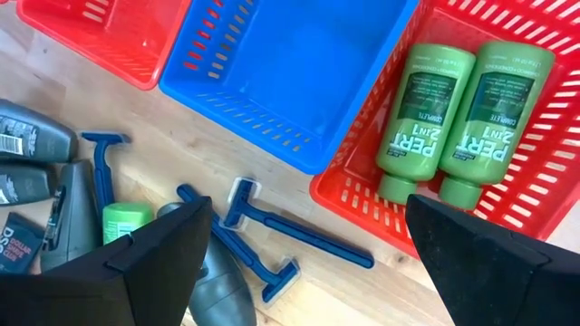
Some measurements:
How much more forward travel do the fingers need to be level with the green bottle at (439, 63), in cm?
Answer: 8 cm
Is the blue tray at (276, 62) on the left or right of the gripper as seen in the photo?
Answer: Left
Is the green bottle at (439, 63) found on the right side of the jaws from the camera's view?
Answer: Yes
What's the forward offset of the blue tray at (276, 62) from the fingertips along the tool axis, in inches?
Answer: 5 in
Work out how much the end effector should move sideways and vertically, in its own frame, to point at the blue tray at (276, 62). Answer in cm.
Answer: Left by 2 cm and up by 5 cm
